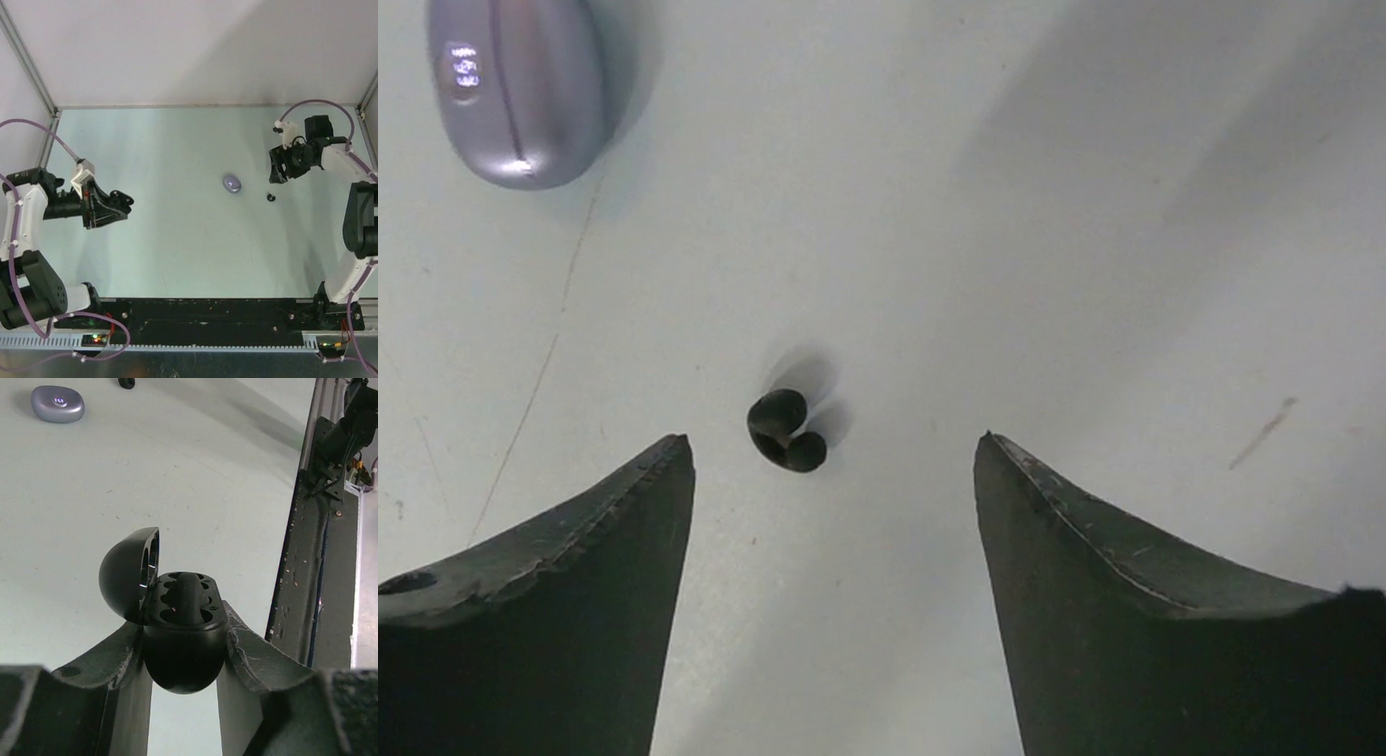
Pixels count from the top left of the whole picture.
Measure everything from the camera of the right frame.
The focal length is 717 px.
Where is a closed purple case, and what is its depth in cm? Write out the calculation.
Location: (516, 72)
Endpoints: (434, 81), (603, 71)
Span in the image = √((603 - 434)² + (81 - 71)²) = 169 px
Real span ≈ 4.7 cm
Distance from the camera = focal length × real span / span in the image = 717 × 4.7 / 169 = 19.9 cm
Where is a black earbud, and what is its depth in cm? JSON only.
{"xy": [787, 431], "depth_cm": 21.4}
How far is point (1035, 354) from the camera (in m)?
0.204
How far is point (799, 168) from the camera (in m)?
0.205
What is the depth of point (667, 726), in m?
0.266
